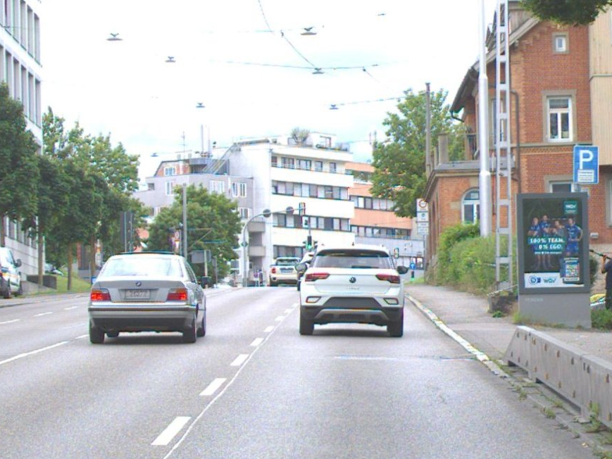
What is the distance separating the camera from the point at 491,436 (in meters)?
19.4

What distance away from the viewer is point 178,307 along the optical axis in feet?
117

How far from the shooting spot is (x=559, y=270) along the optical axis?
4665 centimetres

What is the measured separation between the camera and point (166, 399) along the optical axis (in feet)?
76.6

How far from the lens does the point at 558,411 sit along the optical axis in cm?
2262

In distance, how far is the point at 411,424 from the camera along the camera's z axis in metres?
20.4

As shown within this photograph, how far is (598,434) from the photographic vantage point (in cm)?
1933

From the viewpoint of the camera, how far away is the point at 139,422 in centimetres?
2030

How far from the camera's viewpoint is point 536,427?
20340 millimetres
